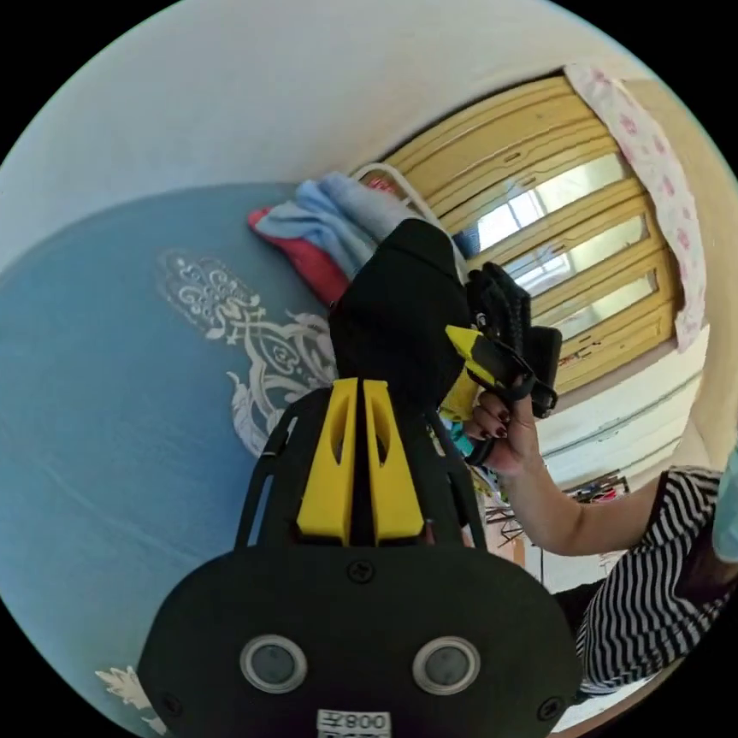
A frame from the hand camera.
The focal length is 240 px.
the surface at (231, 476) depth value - 19.5 centimeters
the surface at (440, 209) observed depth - 101.5 centimeters
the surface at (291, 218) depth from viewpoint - 34.4 centimeters
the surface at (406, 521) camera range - 5.9 centimeters
